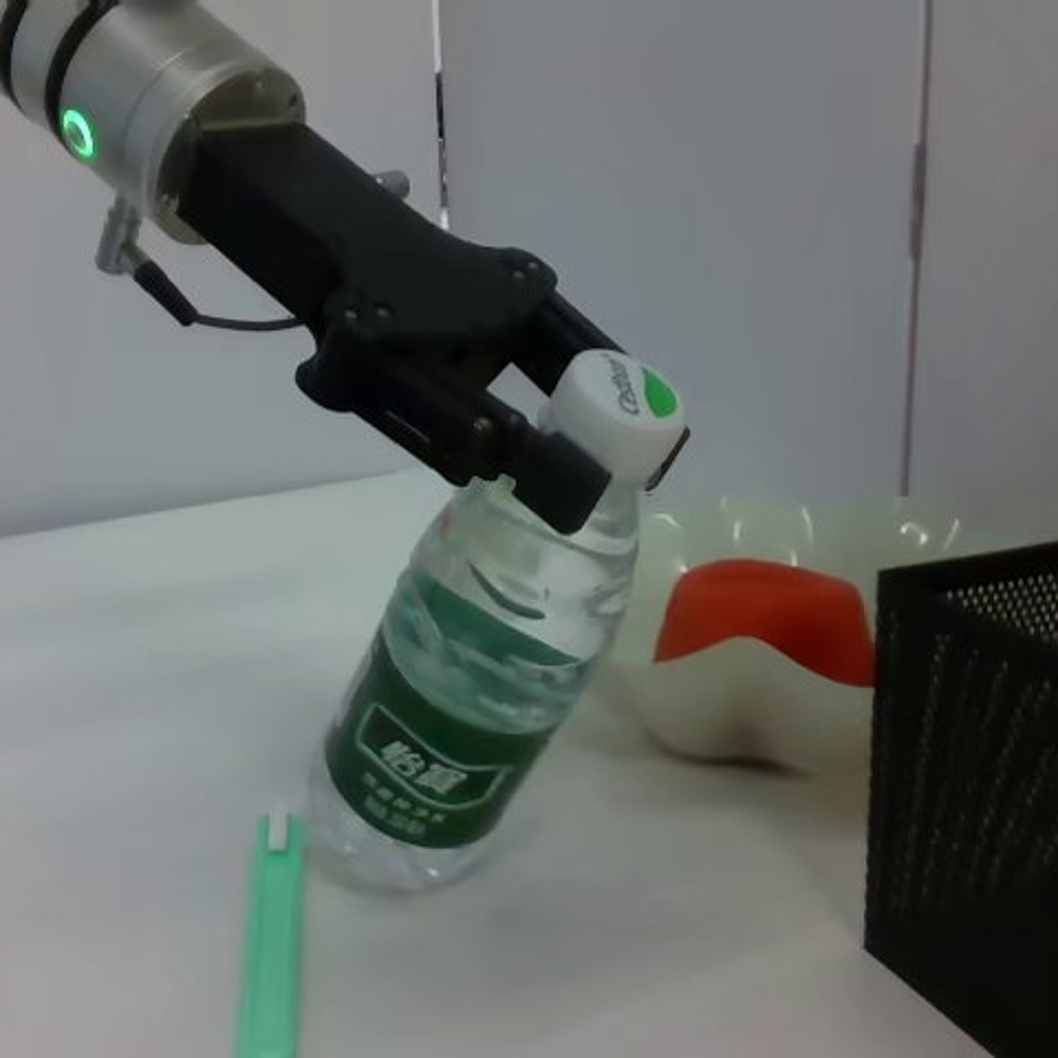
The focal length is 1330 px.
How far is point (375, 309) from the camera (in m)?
0.331
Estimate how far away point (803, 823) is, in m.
0.443
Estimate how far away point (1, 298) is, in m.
0.818
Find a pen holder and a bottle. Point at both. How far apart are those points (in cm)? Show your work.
Pen holder: pixel (986, 721), depth ≈ 31.2 cm
Bottle: pixel (508, 607), depth ≈ 34.8 cm
Difference in the image plane ≈ 11.1 cm
Depth difference = 34.8 − 31.2 = 3.6 cm
Straight-line distance = √(difference in the image plane² + depth difference²) = √(11.1² + 3.6²) = 11.7 cm
